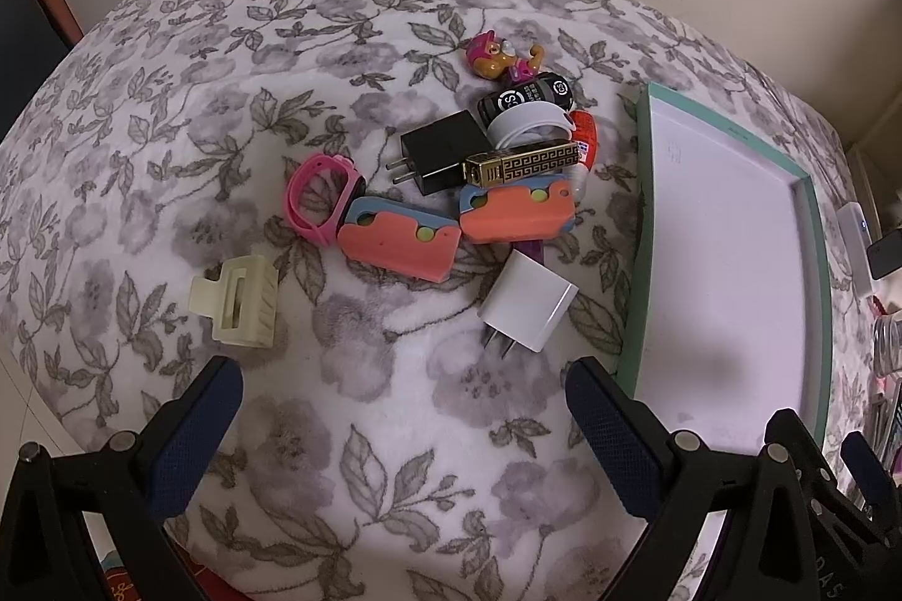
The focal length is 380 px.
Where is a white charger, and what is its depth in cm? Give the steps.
Pixel: (530, 308)
Opposite edges: (506, 336), (547, 268)
Size in the image = √((547 − 506)² + (336 − 268)²) = 79 px
Physical size ≈ 4.2 cm
Depth = focal length × physical size ÷ size in the image = 380 × 4.2 ÷ 79 = 20.2 cm
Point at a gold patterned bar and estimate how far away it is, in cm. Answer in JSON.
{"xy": [525, 166], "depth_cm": 22.3}
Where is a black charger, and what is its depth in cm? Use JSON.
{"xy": [441, 153], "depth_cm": 23.8}
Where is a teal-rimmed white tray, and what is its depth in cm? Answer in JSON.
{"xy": [638, 302], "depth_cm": 20.2}
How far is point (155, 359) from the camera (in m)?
0.22
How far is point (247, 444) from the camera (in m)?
0.20
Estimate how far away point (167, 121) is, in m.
0.30
